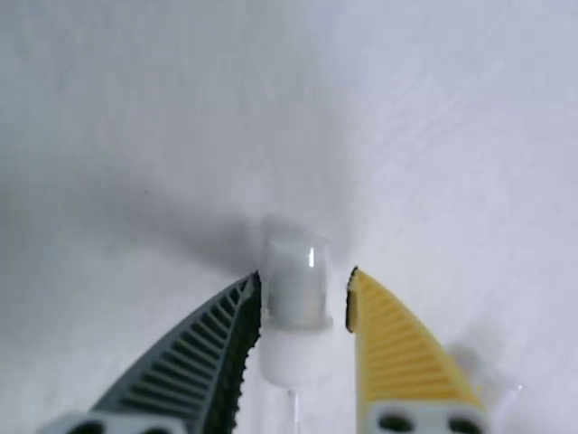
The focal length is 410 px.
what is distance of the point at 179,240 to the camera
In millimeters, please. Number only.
136
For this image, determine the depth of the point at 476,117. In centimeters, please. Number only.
14.2
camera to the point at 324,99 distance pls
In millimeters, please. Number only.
134
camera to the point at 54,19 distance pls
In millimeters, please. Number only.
116
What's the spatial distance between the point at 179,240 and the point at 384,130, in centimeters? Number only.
7.8
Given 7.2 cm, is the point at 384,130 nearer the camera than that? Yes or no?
no
